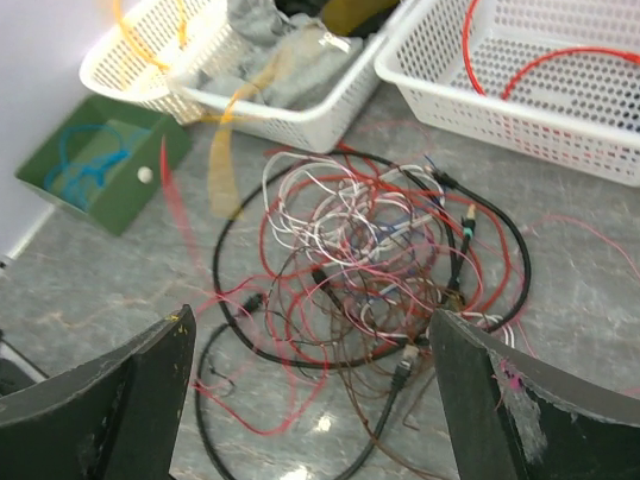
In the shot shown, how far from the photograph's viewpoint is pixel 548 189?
1.712ft

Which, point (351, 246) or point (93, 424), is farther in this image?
point (351, 246)

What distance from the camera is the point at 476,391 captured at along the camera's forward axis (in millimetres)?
106

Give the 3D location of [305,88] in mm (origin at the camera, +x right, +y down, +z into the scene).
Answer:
(-19, -196, 609)

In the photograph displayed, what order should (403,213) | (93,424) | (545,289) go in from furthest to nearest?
(403,213)
(545,289)
(93,424)

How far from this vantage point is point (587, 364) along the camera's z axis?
0.42 meters

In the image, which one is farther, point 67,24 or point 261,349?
point 67,24

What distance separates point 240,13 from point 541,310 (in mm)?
541

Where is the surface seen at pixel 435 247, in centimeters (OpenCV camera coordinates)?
(12.8, 0.9, 51.5)

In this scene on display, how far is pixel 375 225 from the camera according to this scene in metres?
0.55

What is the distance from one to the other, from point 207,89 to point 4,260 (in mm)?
416

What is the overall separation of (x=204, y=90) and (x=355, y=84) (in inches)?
8.41

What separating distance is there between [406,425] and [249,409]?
0.16 meters

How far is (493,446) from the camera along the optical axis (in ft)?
0.32

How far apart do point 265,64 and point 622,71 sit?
445 mm

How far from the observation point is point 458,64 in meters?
0.65

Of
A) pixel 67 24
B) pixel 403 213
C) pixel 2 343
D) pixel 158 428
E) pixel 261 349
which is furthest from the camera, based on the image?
pixel 67 24

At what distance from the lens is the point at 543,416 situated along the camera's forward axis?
0.07m

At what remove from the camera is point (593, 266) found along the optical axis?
465 mm

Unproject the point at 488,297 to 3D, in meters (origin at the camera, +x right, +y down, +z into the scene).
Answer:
(0.172, 0.059, 0.473)

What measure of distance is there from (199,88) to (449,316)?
596 mm

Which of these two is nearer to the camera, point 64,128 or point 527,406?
point 527,406

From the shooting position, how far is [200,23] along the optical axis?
0.88 meters
